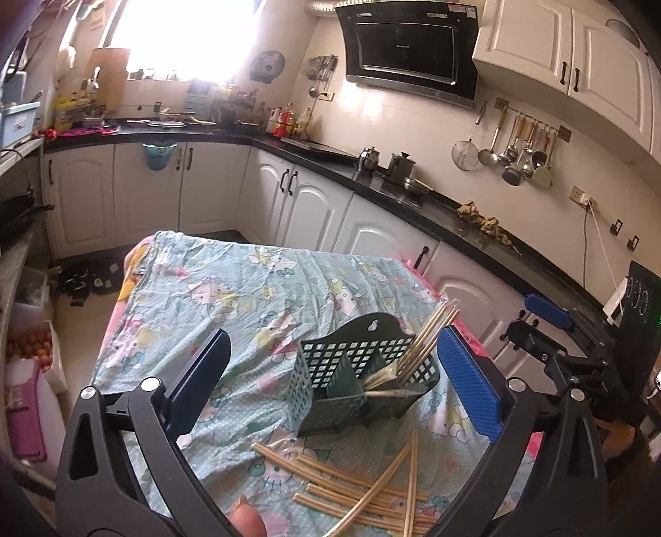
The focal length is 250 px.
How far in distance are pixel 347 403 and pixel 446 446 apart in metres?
0.22

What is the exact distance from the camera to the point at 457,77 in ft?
2.96

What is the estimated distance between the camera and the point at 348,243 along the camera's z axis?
1.04m

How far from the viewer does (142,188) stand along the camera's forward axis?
102.7 centimetres

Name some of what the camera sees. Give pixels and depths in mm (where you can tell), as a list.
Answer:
- dark green perforated utensil holder (364,384)
- light blue cartoon-print cloth (231,289): 475 mm
- wall (427,124): 1201 mm

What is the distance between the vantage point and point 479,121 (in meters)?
1.00

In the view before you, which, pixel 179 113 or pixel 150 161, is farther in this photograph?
pixel 179 113

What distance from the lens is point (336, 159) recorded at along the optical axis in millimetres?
1278

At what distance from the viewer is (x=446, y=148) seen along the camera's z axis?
1.17 meters

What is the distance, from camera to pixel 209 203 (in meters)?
1.40

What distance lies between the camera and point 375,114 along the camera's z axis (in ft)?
4.62

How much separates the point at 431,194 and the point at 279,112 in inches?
48.35

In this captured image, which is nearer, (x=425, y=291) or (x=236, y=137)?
(x=425, y=291)

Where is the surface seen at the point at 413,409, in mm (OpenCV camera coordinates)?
(137, 240, 355)

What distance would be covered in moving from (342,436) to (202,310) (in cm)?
30.7

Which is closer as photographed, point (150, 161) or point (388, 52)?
point (150, 161)

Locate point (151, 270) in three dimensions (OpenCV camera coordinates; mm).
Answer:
(-367, 14, 431)

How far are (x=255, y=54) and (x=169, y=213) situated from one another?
137.1 cm
